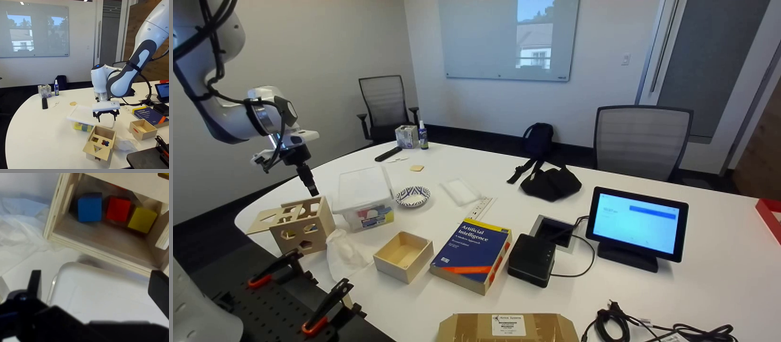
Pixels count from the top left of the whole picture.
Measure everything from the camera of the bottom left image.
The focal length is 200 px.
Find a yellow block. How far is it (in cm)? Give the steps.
Location: (143, 220)
Opposite edges: (137, 230), (147, 209)
Size in the image = √((147 − 137)² + (230 − 209)²) = 23 px
Real size ≈ 3.2 cm
Depth = focal length × real size / size in the image = 200 × 3.2 / 23 = 27.8 cm
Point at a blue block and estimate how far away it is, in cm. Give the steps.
Location: (90, 207)
Opposite edges: (77, 207), (101, 207)
Size in the image = 101 − 77 = 24 px
Real size ≈ 3.1 cm
Depth = focal length × real size / size in the image = 200 × 3.1 / 24 = 25.8 cm
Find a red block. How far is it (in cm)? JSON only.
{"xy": [118, 209], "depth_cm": 28.3}
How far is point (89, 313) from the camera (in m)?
0.271
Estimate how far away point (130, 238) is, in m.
0.272
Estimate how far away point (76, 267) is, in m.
0.249
